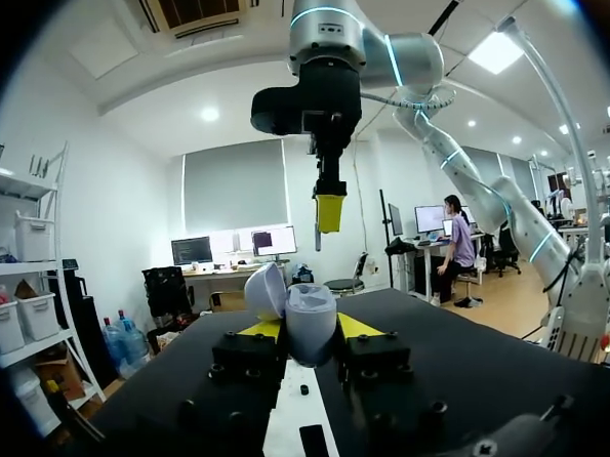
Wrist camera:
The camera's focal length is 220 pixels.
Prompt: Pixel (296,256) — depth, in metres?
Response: 2.937 metres.

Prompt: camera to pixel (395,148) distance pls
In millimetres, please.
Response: 3061 millimetres.

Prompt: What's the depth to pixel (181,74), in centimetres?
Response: 132.9 centimetres.

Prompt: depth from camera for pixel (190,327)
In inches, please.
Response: 20.2 inches.

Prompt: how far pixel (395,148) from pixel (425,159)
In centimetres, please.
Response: 60.3 centimetres.

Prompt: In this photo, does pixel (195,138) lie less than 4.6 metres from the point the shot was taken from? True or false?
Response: True.

